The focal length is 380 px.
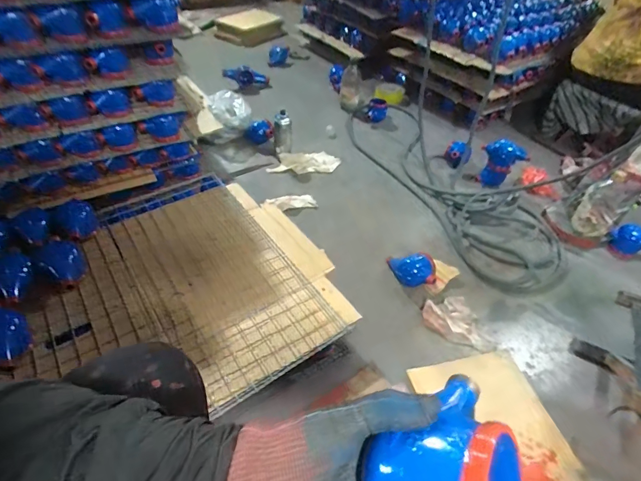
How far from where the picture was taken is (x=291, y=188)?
137.0cm

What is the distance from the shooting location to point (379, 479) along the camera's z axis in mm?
230

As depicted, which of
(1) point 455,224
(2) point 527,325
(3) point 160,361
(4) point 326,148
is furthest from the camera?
(4) point 326,148

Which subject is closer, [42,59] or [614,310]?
[42,59]

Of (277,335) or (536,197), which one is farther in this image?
(536,197)

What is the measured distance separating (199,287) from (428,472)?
2.438ft

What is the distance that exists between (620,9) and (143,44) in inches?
60.12

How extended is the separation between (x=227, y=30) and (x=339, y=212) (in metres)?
1.41

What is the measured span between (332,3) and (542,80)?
1.02 metres

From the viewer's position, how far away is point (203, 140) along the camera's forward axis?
1.42 meters

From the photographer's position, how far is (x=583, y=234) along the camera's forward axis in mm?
1191

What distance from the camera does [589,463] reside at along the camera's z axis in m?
0.76

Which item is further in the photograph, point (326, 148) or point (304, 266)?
point (326, 148)

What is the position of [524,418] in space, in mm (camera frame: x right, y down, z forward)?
(433, 377, 813)

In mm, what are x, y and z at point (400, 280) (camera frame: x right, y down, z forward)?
(212, 106, 1012)

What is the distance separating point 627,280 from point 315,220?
941mm

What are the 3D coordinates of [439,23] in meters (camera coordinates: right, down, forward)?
(0.517, -0.943, 1.662)

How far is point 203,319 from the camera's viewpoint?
810 mm

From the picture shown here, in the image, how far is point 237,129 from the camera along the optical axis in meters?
1.48

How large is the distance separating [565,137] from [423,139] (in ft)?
2.04

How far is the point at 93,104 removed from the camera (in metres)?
0.93

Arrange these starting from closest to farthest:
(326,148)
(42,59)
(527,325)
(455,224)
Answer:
(42,59) < (527,325) < (455,224) < (326,148)

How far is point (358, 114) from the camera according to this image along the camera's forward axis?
168.9cm
